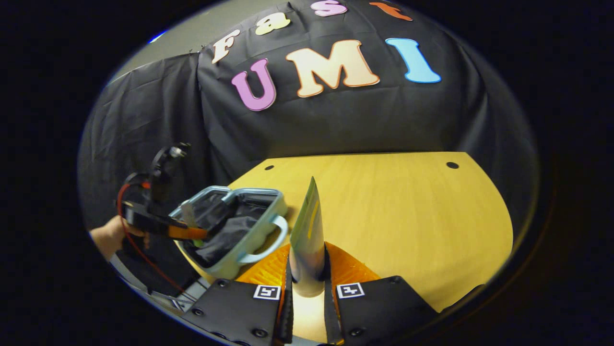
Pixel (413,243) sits 25.1cm from the camera.
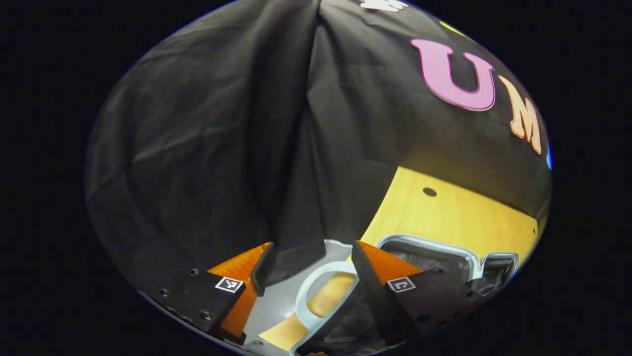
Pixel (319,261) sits 90.2cm from the camera.
